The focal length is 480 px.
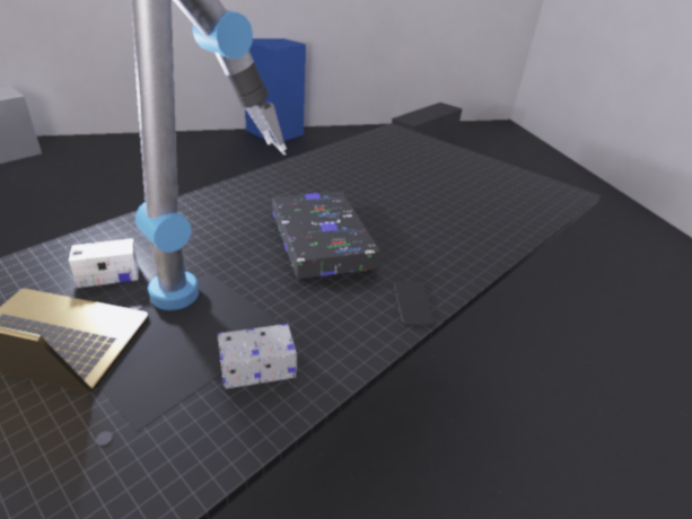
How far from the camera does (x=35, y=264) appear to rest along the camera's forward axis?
1.086m

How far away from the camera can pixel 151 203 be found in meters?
0.874

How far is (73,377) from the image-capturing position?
75.2cm

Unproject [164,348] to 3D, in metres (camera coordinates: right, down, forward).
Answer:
(-0.358, 0.175, 0.910)

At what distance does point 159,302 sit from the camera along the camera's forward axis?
98.4 cm

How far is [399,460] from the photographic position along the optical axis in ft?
5.422

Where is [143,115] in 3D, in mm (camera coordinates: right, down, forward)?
(-349, -247, 792)

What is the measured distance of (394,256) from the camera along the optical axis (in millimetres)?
1233

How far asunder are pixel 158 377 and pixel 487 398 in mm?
1416

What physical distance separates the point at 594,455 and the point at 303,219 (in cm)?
134.9

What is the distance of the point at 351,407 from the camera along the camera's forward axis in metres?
1.810

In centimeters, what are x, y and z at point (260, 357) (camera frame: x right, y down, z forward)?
(-15.3, 17.2, 83.0)

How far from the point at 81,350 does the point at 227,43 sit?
0.636m

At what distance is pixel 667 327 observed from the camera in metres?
2.355

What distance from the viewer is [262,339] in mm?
866
